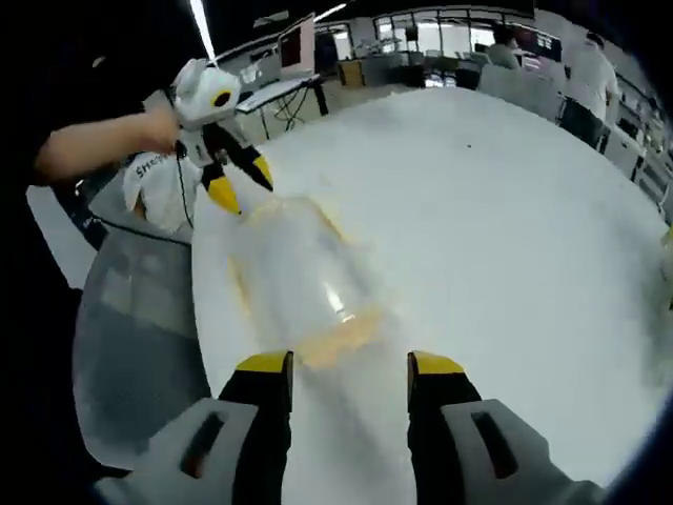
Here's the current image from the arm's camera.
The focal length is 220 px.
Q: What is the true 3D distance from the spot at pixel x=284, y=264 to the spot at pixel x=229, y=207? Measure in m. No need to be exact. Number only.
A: 0.11
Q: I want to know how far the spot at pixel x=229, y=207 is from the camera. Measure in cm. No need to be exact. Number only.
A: 22
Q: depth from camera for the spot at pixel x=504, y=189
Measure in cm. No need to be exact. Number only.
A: 29
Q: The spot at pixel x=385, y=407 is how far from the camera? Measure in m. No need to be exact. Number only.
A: 0.17
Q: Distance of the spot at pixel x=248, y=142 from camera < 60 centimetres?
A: Yes
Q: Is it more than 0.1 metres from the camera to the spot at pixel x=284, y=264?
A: Yes
